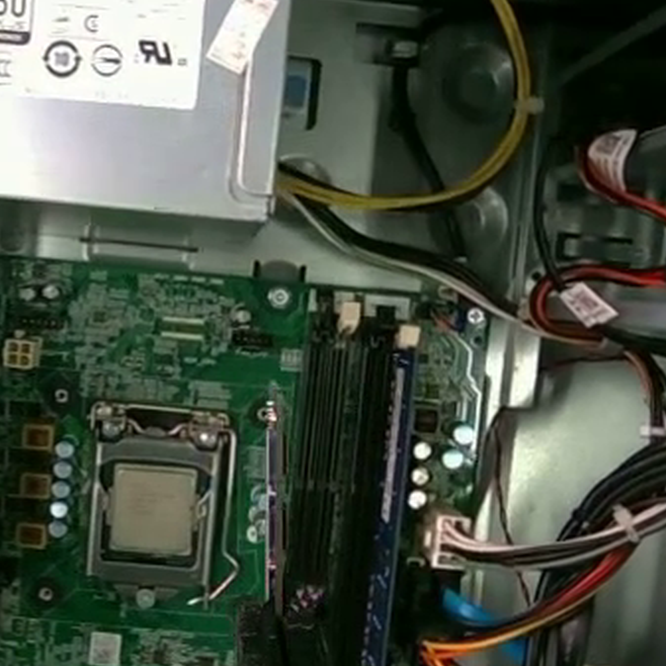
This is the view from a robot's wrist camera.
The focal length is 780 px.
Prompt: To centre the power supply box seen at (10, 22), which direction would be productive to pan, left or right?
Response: Left.

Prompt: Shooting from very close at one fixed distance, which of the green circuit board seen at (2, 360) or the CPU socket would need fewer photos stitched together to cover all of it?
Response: The CPU socket.

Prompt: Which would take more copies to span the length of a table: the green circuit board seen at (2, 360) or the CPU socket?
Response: The CPU socket.

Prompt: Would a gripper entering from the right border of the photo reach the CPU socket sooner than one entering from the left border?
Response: No.

